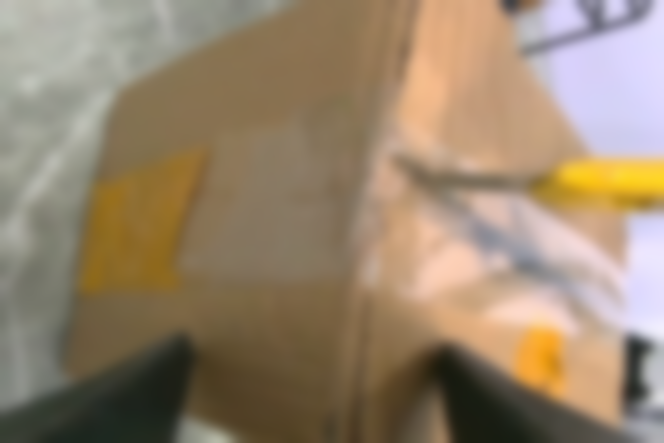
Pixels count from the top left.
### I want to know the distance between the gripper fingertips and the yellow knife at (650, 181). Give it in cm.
9.3 cm.

